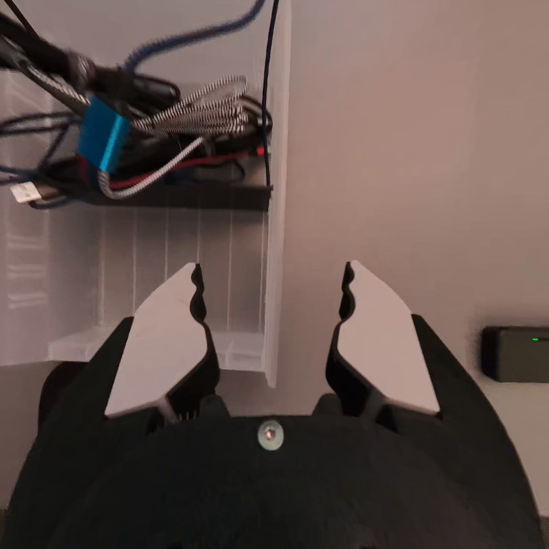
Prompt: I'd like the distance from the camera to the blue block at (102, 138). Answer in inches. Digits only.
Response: 3.9

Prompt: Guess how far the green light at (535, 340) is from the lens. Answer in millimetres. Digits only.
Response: 251

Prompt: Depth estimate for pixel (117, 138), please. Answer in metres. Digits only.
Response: 0.100

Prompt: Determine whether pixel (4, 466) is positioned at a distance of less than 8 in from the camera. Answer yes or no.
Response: no

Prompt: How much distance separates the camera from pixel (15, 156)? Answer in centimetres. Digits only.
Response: 17.3

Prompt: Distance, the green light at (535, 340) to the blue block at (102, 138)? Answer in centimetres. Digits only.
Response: 41.1

